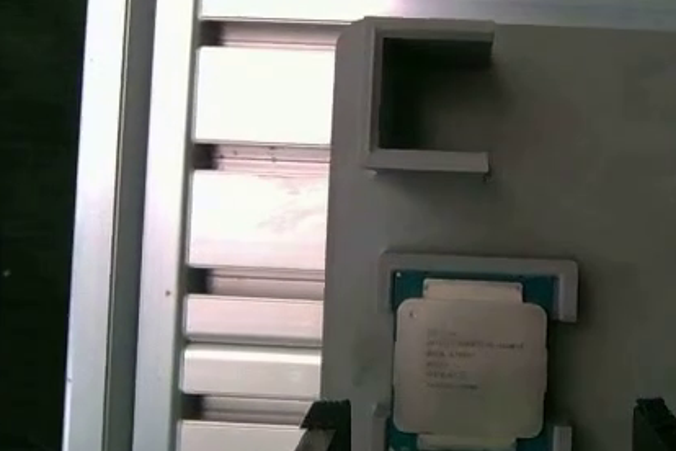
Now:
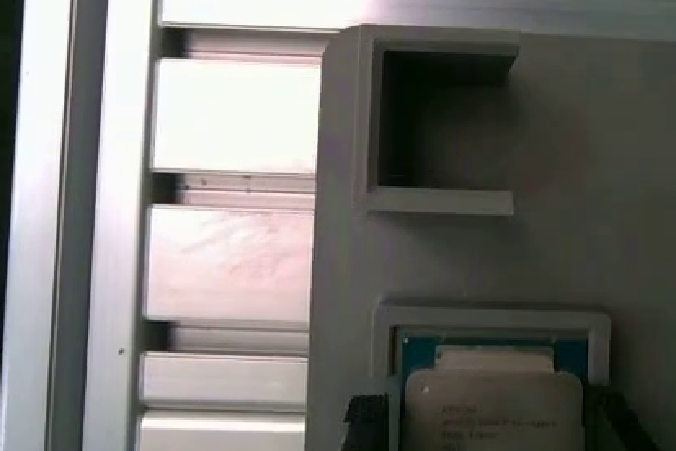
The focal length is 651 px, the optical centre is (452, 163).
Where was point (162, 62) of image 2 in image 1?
[202, 51]
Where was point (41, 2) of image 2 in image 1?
[101, 0]
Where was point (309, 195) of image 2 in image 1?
[325, 163]
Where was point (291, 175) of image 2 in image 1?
[310, 146]
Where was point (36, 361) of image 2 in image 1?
[99, 301]
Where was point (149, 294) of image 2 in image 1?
[191, 246]
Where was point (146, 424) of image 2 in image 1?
[189, 354]
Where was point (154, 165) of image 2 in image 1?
[195, 137]
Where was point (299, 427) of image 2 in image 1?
[317, 360]
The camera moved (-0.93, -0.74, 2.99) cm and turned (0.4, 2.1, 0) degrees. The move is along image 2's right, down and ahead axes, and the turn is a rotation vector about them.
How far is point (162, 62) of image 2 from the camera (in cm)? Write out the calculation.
Same point in image 1: (202, 51)
Lens distortion: small
Corrected for the turn = (202, 51) rotated by (-0.4, -2.1, 0) degrees = (175, 54)
Disparity in x = 175 - 162 = 13 px
Pixels from centre = 175 - 452 = -277 px
Depth = (focal length * move right - pixels from centre * move ahead) / disparity = (651 * (-0.93) - (-277) * 2.99) / 13 = (-605.43 - (-828.23)) / 13 = 222.8 / 13 = 17.1 cm
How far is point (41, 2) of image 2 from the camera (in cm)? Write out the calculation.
Same point in image 1: (101, 0)
Lens distortion: small
Corrected for the turn = (101, 0) rotated by (-0.4, -2.1, 0) degrees = (70, 1)
Disparity in x = 70 - 41 = 29 px
Pixels from centre = 70 - 452 = -382 px
Depth = (focal length * move right - pixels from centre * move ahead) / disparity = (651 * (-0.93) - (-382) * 2.99) / 29 = (-605.43 - (-1142.18)) / 29 = 536.75 / 29 = 18.5 cm
